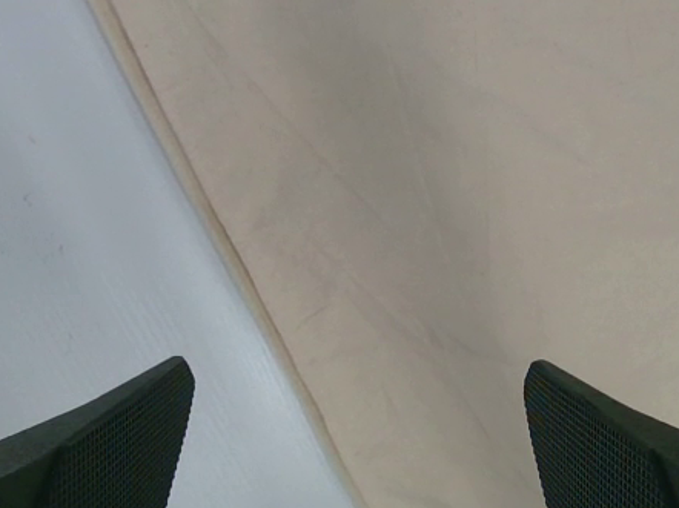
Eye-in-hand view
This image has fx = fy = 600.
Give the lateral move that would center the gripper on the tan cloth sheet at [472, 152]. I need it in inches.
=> Right 2.4 inches.
